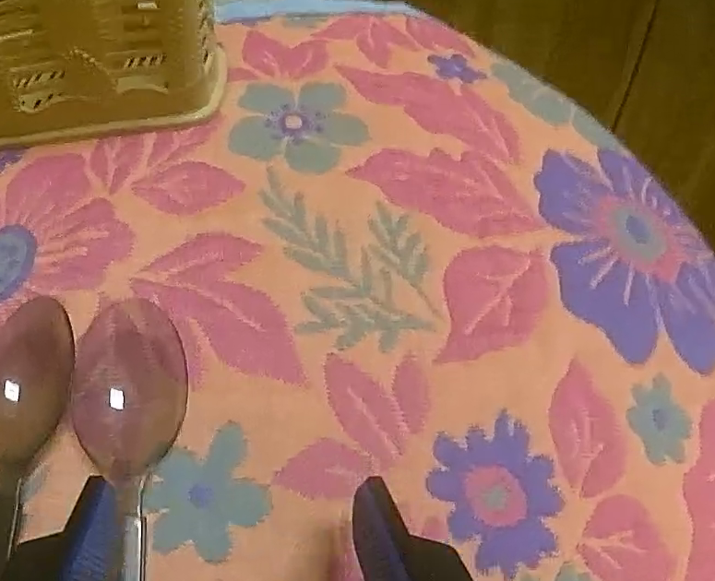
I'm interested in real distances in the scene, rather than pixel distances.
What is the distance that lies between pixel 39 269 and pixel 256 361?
0.09m

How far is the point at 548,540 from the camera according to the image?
0.466 ft

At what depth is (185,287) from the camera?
0.18 metres

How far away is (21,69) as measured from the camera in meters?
0.19

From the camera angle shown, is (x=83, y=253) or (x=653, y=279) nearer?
(x=83, y=253)

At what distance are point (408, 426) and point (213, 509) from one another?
0.194 ft

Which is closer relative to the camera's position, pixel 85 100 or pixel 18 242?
pixel 18 242

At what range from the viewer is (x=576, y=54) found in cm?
48.2

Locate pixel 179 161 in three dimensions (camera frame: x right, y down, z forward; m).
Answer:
(-0.070, -0.053, 0.216)

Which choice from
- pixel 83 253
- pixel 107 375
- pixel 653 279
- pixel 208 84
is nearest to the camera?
pixel 107 375

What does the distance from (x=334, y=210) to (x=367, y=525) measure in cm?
12.4

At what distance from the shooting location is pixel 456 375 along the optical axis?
170 mm

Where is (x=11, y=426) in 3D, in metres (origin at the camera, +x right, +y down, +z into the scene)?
(-0.097, 0.037, 0.135)

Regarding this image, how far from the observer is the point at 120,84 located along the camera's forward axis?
211 mm

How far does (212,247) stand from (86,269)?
4.5 centimetres

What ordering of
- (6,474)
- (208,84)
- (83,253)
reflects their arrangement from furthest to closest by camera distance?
(208,84) → (83,253) → (6,474)

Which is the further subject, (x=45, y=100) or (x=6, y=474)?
(x=45, y=100)

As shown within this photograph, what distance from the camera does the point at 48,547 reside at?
0.255ft

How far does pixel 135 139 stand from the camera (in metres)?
0.22

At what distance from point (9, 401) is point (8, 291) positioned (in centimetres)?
5.2

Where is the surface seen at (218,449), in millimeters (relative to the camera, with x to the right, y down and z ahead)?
(-38, 44, 147)

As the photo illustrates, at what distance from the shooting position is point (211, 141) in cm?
22.6

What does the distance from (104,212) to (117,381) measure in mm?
75
